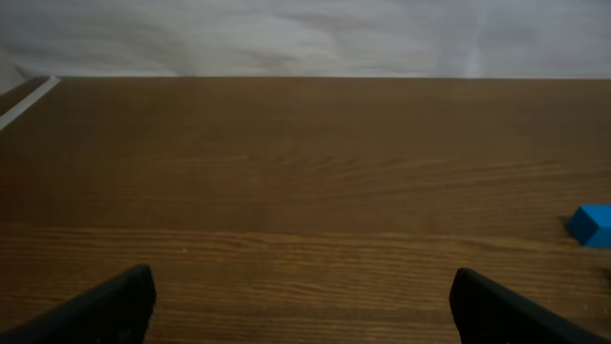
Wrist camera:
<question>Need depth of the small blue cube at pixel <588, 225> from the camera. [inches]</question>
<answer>10.6 inches</answer>
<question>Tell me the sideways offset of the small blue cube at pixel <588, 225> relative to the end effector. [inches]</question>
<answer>9.6 inches right</answer>
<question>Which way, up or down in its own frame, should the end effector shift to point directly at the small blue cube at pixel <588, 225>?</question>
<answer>down</answer>
